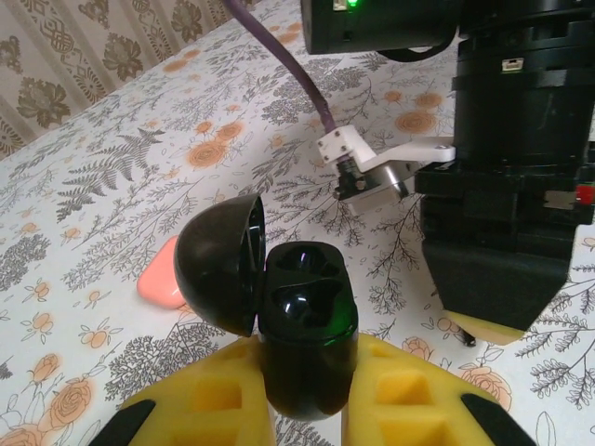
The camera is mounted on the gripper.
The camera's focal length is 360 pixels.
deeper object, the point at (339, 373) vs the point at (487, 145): the point at (487, 145)
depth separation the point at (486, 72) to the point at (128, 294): 0.133 m
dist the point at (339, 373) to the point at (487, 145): 0.135 m
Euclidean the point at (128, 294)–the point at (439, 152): 0.248 m
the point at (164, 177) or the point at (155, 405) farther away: the point at (164, 177)
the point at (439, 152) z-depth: 0.174 m
